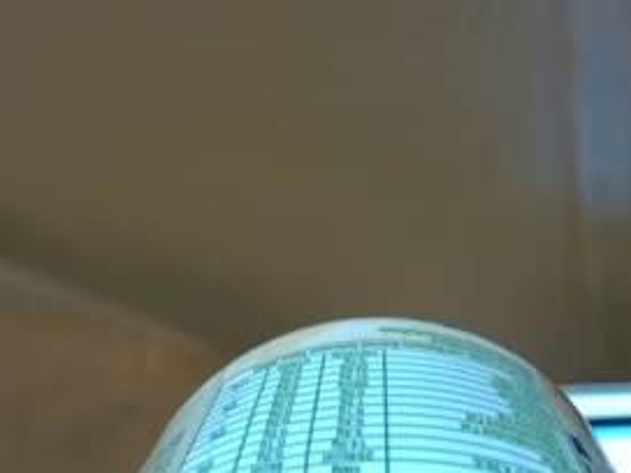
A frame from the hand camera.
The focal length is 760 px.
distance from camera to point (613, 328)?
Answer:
26.0 centimetres
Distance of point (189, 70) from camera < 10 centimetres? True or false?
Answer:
False
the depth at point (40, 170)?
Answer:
42.7 centimetres
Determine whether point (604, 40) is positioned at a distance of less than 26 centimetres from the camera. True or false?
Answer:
True
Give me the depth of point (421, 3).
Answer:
21.4 centimetres
